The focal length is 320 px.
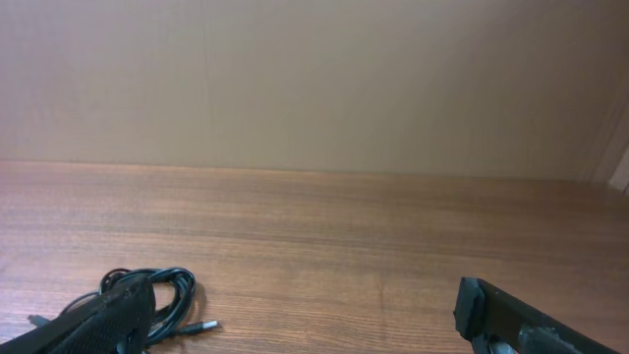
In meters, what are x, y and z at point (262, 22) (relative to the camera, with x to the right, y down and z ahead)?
(-0.081, -0.257, 0.529)

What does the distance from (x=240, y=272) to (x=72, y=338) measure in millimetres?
324

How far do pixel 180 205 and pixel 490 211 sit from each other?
49.6cm

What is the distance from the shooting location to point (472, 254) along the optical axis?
411 mm

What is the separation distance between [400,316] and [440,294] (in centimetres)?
5.9

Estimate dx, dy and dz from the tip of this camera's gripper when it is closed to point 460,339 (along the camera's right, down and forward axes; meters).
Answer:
(0.141, 0.119, 0.202)

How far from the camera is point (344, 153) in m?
0.62

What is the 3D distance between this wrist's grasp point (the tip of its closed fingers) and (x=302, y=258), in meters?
0.31

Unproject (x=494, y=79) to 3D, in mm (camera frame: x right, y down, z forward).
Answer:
(317, -168, 546)

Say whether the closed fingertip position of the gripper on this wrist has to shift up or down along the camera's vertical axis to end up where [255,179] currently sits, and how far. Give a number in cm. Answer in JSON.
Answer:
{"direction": "up", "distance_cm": 2.9}

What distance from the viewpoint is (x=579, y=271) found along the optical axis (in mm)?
383

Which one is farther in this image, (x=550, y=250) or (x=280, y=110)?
(x=280, y=110)

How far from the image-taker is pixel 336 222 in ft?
1.55

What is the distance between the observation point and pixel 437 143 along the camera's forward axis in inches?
23.64

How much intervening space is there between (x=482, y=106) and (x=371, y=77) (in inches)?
8.16

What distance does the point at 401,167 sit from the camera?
627 mm

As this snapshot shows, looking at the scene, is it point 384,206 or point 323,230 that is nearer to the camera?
point 323,230

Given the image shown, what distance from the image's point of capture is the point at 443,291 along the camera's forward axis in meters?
0.35

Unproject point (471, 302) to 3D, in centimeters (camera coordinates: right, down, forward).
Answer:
(4.6, 3.6, 9.0)

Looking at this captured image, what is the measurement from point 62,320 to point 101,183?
607 mm

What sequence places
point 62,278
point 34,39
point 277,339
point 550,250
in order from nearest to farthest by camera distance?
1. point 277,339
2. point 62,278
3. point 550,250
4. point 34,39

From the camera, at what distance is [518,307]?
7.3 centimetres

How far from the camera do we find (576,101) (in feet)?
1.81

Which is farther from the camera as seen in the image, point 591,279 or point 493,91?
point 493,91

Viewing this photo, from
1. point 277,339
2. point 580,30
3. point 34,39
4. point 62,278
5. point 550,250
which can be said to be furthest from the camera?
point 34,39

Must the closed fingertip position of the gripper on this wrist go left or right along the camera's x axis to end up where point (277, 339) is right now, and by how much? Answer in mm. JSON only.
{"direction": "left", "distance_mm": 31}

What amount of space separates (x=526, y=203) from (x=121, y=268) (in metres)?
0.61
